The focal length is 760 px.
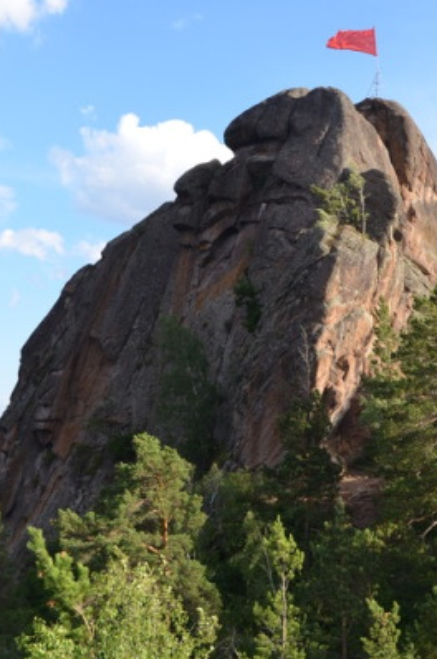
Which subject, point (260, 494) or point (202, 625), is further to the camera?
point (260, 494)

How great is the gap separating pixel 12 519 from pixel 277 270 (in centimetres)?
3472

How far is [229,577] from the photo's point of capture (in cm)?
3382

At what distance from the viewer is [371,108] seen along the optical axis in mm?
69682

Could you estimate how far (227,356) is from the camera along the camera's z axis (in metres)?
57.1

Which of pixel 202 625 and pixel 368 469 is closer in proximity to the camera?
pixel 202 625

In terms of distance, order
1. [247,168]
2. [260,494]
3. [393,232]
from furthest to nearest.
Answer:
[247,168] > [393,232] > [260,494]

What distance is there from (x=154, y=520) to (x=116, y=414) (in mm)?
32487

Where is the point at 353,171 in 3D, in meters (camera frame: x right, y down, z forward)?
(10.09, -11.84, 56.20)

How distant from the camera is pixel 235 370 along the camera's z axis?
180ft

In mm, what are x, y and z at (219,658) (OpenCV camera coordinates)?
(43, 12709, 29865)

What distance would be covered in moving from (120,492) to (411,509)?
12.5 metres

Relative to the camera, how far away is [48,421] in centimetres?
7083

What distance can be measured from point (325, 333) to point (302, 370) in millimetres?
2861

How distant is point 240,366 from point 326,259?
1019 centimetres

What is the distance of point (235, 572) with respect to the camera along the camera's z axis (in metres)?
33.8

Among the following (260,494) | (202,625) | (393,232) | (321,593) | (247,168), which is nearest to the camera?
(202,625)

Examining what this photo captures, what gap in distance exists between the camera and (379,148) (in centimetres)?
6472

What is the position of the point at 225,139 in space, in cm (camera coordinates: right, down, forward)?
(72, -1806, 7156)

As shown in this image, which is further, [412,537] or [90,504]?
[90,504]

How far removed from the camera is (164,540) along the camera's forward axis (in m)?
31.4

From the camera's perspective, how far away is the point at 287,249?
188ft

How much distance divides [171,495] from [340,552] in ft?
24.7
